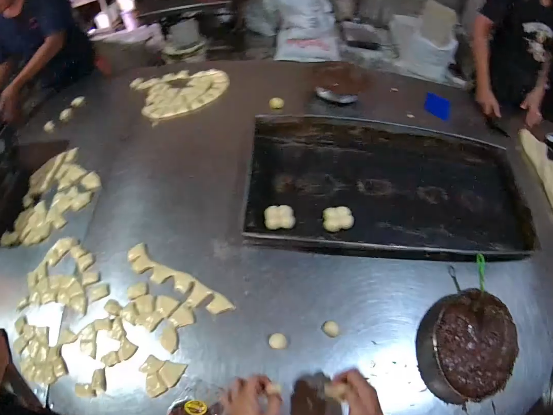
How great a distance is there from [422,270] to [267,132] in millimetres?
521

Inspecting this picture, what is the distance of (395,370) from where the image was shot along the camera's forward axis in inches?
21.94

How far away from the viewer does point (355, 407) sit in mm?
385

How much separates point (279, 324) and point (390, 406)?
296 millimetres

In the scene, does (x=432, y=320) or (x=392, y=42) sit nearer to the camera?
(x=432, y=320)

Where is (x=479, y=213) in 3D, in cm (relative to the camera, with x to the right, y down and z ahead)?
(54.3, -0.4, 71.7)

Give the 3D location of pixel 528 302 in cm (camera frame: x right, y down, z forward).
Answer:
(69.1, 21.7, 62.3)

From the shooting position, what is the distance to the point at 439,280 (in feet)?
2.15

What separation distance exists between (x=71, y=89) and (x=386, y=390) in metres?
1.50

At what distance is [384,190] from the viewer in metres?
0.77

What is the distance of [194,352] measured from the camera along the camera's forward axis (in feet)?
1.87

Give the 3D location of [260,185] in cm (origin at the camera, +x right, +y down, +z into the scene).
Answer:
(-3.9, -5.5, 76.7)

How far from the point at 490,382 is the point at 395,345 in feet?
0.85

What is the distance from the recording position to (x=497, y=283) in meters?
0.65

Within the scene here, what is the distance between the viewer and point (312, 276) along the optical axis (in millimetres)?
669

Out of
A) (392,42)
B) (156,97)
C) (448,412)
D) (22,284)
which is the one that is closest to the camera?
(448,412)

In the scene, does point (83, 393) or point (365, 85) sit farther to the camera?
point (365, 85)

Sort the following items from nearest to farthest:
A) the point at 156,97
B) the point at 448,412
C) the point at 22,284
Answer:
the point at 448,412 < the point at 22,284 < the point at 156,97

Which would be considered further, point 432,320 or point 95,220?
point 95,220

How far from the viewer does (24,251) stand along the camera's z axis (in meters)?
0.68

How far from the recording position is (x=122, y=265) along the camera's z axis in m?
0.66

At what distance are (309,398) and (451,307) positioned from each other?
1.164 feet

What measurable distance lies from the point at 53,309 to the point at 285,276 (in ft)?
1.87
